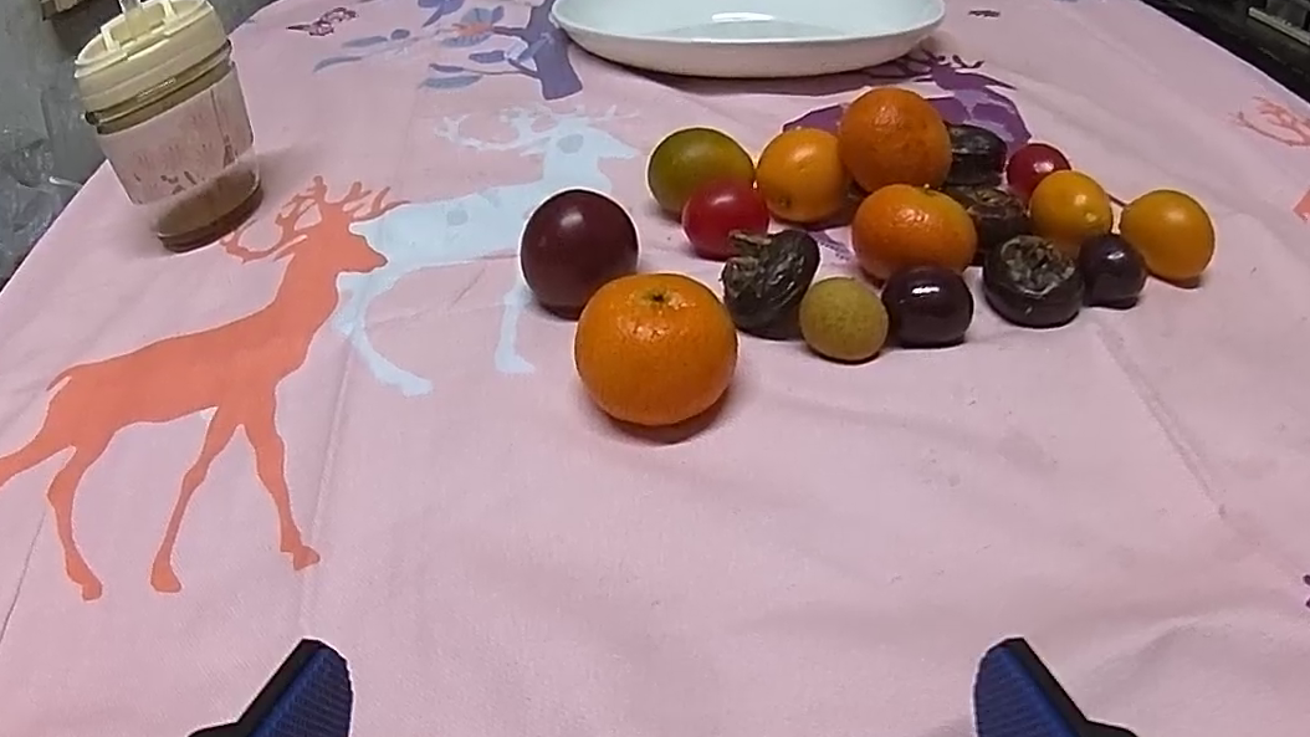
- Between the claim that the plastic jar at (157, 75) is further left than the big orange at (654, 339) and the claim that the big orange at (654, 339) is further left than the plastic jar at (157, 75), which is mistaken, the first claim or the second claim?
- the second claim
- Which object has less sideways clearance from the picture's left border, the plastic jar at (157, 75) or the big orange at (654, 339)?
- the plastic jar
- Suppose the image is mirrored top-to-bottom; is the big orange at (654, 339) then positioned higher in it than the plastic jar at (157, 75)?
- yes
